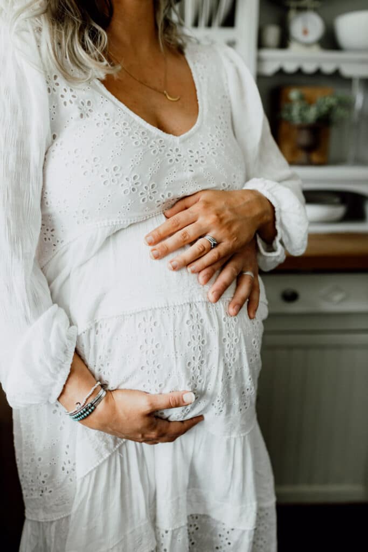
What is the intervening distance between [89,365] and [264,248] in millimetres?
439

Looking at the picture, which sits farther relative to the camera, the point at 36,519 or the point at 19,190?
the point at 36,519

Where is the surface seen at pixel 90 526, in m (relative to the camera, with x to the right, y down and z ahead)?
(-0.15, 0.41, 0.81)

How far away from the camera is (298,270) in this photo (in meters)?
1.41

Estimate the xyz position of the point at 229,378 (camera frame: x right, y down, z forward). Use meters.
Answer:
(0.08, 0.17, 0.81)

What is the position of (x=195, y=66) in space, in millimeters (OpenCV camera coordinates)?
(23, -424, 997)

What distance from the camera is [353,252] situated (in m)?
1.37

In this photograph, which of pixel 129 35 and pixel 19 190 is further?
pixel 129 35

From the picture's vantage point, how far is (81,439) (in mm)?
800

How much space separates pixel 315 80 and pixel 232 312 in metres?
1.39

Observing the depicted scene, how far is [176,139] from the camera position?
833mm

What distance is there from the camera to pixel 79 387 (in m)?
0.74

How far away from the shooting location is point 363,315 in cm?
147

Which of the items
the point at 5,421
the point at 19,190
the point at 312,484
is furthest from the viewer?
the point at 312,484

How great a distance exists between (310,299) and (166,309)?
0.78 meters

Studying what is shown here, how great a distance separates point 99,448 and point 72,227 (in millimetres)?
358

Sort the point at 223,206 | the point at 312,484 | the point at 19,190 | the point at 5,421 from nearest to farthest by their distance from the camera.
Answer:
the point at 19,190, the point at 223,206, the point at 5,421, the point at 312,484

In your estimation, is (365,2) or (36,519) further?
(365,2)

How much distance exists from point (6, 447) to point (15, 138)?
882 millimetres

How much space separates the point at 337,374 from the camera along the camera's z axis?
1.53 meters

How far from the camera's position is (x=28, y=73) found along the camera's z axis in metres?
0.70

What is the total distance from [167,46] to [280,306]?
2.54 feet

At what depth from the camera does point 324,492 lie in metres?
1.62
